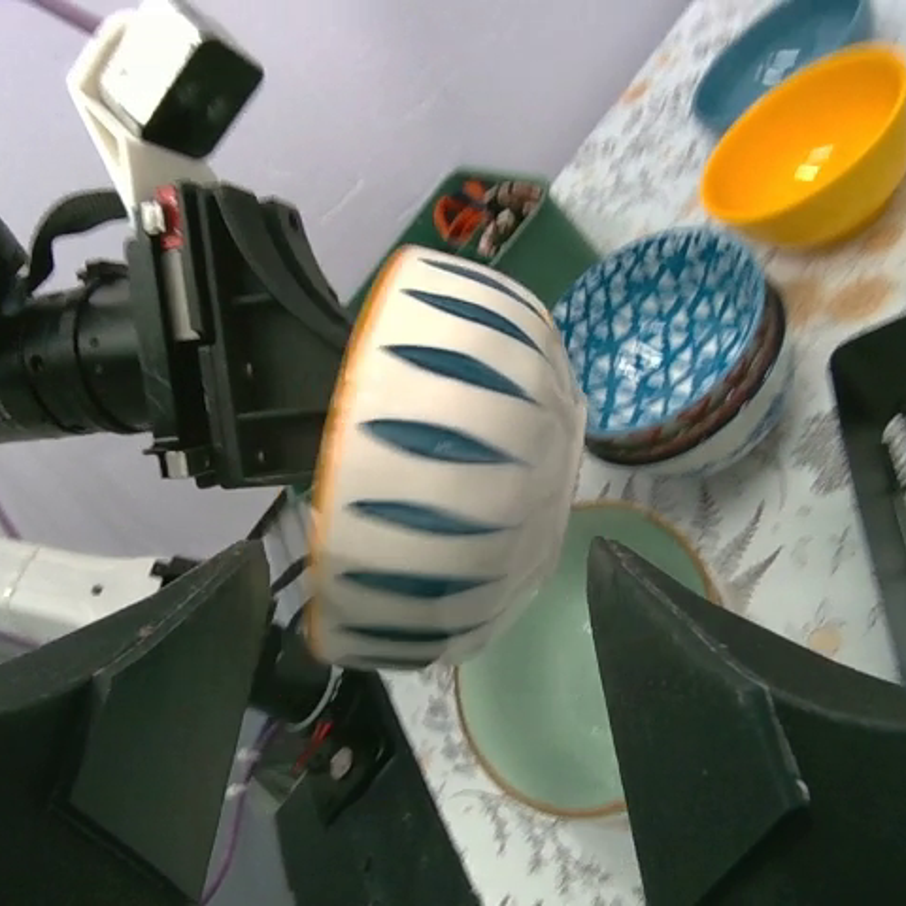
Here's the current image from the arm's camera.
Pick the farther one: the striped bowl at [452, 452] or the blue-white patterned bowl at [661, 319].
The blue-white patterned bowl.
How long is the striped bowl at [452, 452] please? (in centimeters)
Around 9.4 centimeters.
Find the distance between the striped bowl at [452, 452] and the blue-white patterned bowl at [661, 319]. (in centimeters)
Around 28.6 centimeters.
